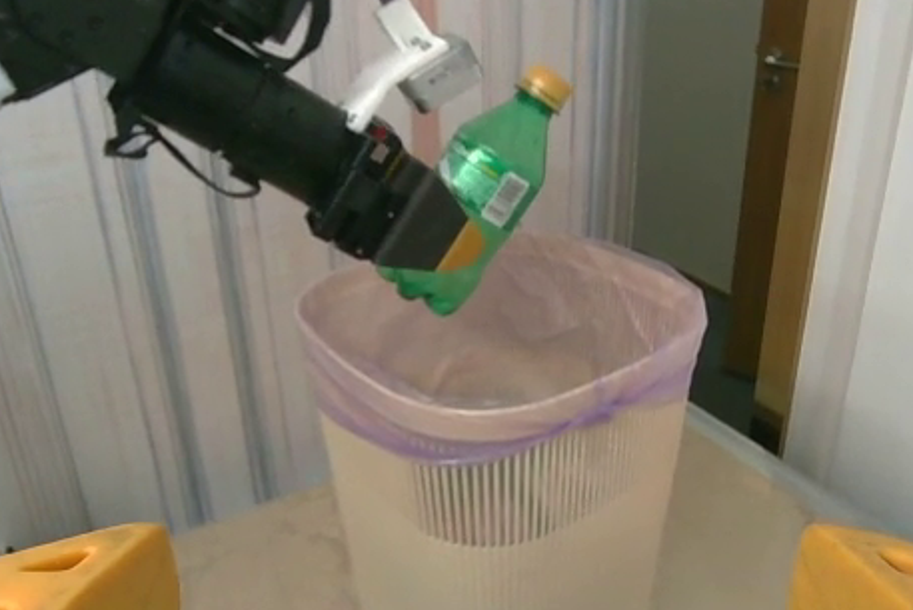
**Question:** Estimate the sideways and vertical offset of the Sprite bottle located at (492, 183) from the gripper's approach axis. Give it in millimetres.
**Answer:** right 4 mm; down 77 mm

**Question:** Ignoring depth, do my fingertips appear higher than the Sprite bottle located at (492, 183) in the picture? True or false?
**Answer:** false

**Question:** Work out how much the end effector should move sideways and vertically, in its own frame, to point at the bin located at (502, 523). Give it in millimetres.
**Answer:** right 11 mm; down 271 mm

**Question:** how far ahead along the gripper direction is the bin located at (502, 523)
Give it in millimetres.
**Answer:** 287 mm

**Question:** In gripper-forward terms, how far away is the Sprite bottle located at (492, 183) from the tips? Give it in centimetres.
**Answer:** 34 cm

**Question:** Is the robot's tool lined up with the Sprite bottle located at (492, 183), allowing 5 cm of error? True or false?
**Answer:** false

